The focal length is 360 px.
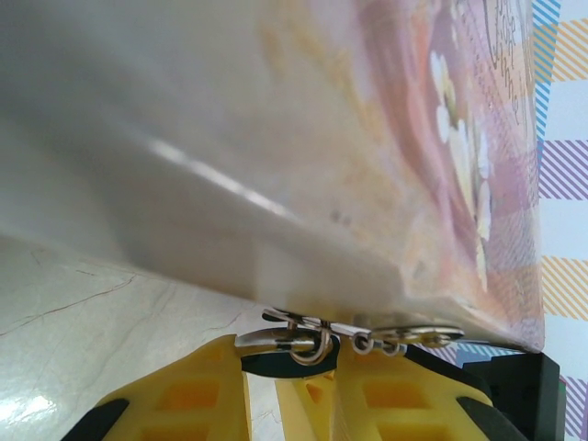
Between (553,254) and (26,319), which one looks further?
(553,254)

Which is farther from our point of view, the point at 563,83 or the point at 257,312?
the point at 563,83

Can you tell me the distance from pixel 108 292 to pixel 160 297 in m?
0.02

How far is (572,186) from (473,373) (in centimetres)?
52.5

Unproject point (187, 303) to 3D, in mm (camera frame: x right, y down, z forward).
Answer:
(-47, 38, 167)

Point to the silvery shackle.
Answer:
[299,344]

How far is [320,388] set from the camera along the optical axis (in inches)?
4.76

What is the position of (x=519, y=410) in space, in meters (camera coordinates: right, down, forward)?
(0.083, 0.068, 0.128)

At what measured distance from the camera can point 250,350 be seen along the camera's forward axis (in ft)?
0.27

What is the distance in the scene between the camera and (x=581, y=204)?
0.53m

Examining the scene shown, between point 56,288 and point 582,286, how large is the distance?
659mm

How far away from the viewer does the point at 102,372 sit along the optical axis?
0.13 metres

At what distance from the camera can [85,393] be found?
128 mm

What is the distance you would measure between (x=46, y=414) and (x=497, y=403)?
160 mm

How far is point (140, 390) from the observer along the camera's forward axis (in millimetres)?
65

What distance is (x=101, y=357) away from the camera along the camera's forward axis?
13.2 cm

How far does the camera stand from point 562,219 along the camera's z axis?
0.54 metres

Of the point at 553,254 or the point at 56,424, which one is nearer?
the point at 56,424
